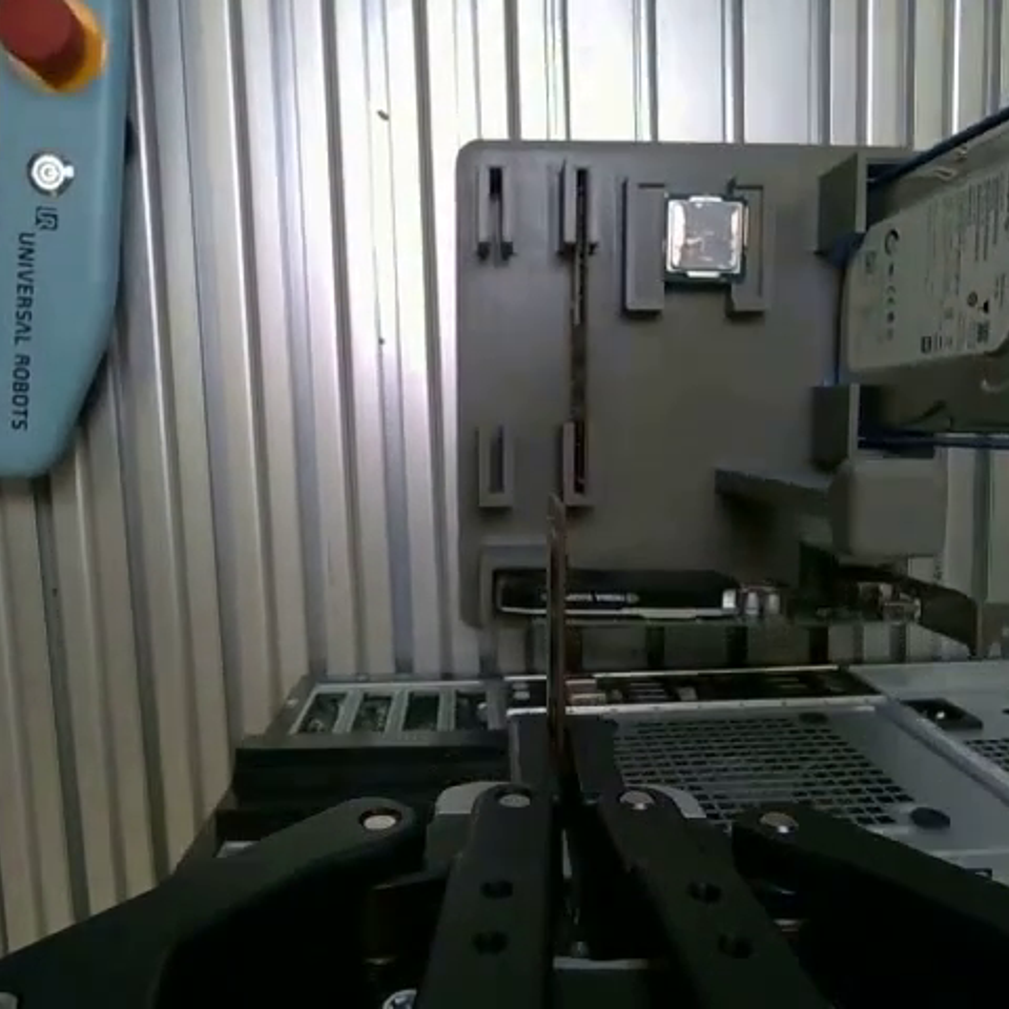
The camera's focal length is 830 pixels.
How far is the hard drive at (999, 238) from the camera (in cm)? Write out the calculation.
True span ≈ 9.6 cm
Opposite edges: (999, 127), (999, 431)
Span in pixels = 431 − 127 = 304 px
Distance from the camera = focal length × true span ÷ span in pixels = 830 × 9.6 ÷ 304 = 26.2 cm
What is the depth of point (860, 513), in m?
0.240
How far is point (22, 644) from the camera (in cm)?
37.6
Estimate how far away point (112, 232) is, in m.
0.331
